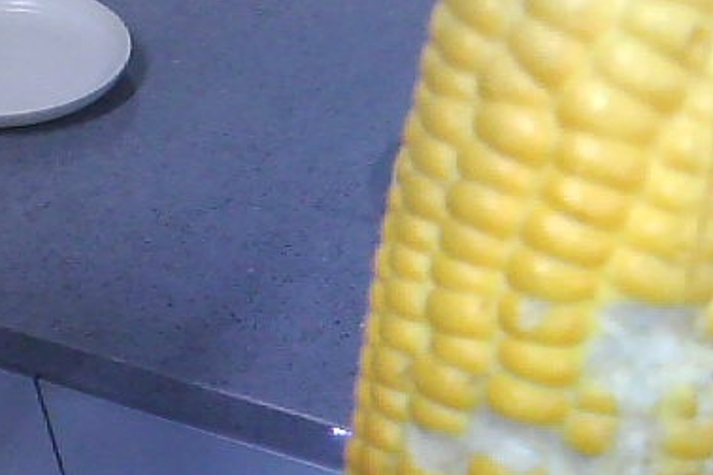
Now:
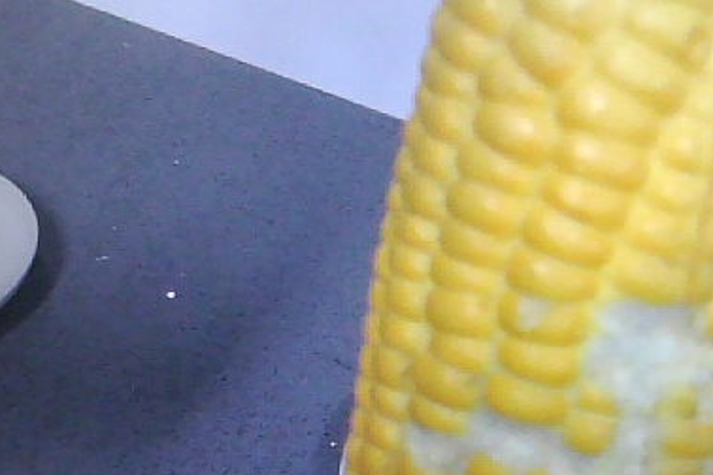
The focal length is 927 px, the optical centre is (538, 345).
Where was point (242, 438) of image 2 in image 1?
[309, 172]
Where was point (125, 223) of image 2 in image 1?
[188, 39]
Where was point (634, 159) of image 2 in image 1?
moved
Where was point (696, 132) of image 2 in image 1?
moved
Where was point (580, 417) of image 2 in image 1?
moved
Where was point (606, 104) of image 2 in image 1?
moved
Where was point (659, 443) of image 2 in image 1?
moved
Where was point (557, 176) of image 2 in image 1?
moved
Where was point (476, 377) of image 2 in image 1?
moved
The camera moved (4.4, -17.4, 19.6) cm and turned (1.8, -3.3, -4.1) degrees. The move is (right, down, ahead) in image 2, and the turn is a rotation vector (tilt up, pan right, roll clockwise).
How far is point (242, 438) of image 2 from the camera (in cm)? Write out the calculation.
Same point in image 1: (309, 172)
Lens distortion: small
Corrected for the turn = (309, 172) rotated by (-1.8, 3.3, 4.1) degrees = (378, 190)
Shift in y = 190 - 438 = -248 px
Pixels from centre = 190 - 345 = -155 px
Depth = (focal length * move down - pixels from centre * move ahead) / shift = (927 * (-17.4) - (-155) * 19.6) / (-248) = (-16129.8 - (-3038)) / (-248) = -13091.8 / (-248) = 52.8 cm
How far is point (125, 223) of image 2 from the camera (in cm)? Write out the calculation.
Same point in image 1: (188, 39)
Lens distortion: small
Corrected for the turn = (188, 39) rotated by (-1.8, 3.3, 4.1) degrees = (272, 55)
Shift in y = 55 - 223 = -168 px
Pixels from centre = 55 - 345 = -290 px
Depth = (focal length * move down - pixels from centre * move ahead) / shift = (927 * (-17.4) - (-290) * 19.6) / (-168) = (-16129.8 - (-5684)) / (-168) = -10445.8 / (-168) = 62.2 cm
